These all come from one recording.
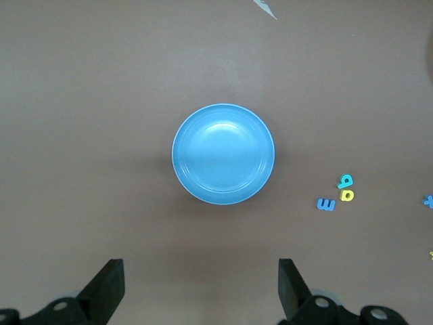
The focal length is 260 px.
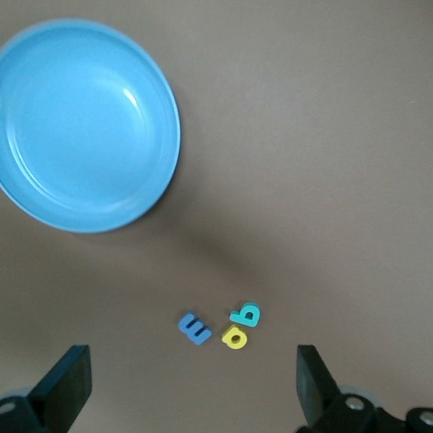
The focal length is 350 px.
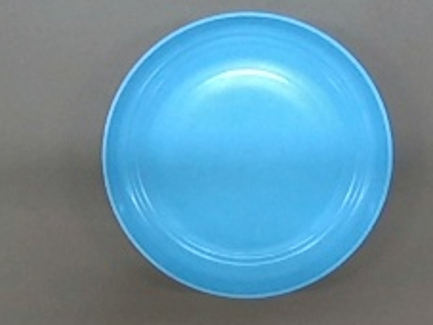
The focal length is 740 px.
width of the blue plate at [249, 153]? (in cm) Around 19.8 cm across.
